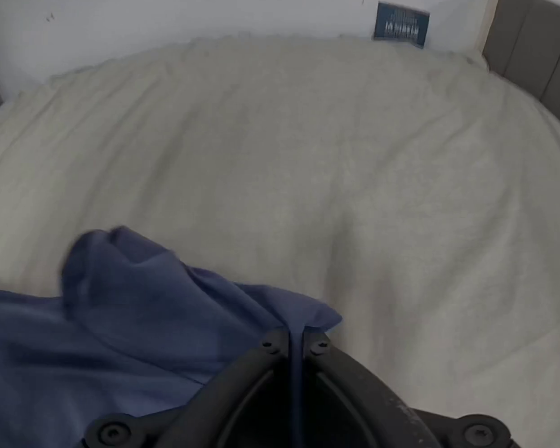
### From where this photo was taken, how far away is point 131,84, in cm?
39.2 cm, roughly.

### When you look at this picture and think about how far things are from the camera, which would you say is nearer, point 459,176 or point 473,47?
Point 459,176 is the nearer one.

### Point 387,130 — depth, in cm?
25.4 cm.

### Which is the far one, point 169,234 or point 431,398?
The more distant is point 169,234.

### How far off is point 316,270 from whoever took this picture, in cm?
The camera is 16.8 cm from point 316,270.

